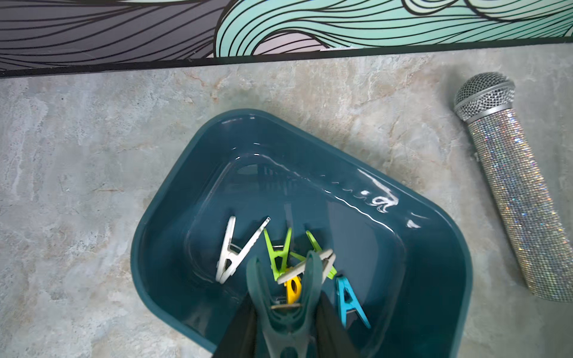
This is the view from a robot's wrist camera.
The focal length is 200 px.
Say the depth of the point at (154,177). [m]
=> I'd estimate 0.219m.
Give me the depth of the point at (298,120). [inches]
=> I'd say 9.6in.
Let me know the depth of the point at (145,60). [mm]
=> Somewhere near 258mm.
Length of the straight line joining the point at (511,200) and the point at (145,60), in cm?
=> Estimated: 45.5cm.
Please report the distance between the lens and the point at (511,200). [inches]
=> Estimated at 8.4in.
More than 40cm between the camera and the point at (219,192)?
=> No.
